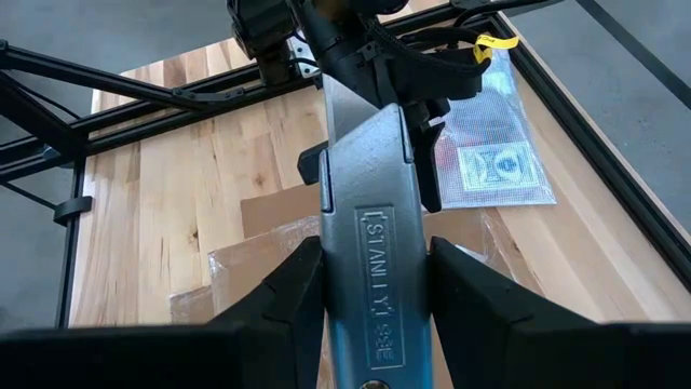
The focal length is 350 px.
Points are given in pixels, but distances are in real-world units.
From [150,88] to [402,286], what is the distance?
577mm

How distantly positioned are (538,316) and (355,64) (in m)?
0.229

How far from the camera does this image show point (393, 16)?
0.647 metres

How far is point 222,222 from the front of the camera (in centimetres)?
49.9

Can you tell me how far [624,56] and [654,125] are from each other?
38.0cm

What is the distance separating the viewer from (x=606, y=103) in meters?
1.421

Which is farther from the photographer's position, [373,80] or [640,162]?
[640,162]

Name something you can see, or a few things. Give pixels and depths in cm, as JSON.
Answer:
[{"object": "grey Stanley knife", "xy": [377, 217], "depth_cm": 9.1}]

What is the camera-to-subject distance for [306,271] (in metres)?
0.079

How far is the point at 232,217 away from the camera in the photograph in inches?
19.68

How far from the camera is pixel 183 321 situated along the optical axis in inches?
17.27

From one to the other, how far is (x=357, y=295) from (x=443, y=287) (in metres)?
0.021

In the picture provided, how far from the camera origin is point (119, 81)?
0.512 meters

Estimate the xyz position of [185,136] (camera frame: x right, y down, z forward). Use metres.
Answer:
(-0.266, -0.093, 0.584)

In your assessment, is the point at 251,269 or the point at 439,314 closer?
the point at 439,314

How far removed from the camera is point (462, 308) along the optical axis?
0.077m

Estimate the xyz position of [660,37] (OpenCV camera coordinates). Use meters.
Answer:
(1.401, -0.685, 1.537)

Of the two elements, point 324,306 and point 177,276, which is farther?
point 177,276
